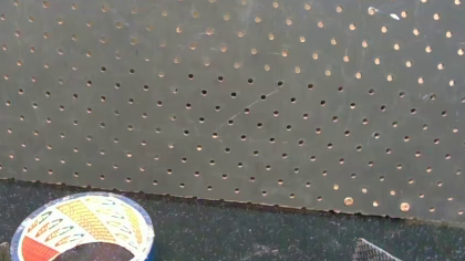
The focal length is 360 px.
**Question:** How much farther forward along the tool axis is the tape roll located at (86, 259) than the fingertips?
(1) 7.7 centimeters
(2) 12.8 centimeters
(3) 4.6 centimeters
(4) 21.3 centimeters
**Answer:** (2) 12.8 centimeters

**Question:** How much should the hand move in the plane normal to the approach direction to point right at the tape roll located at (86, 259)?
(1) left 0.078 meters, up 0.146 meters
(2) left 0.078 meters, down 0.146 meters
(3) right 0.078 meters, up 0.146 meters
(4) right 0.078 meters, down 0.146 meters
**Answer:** (2) left 0.078 meters, down 0.146 meters

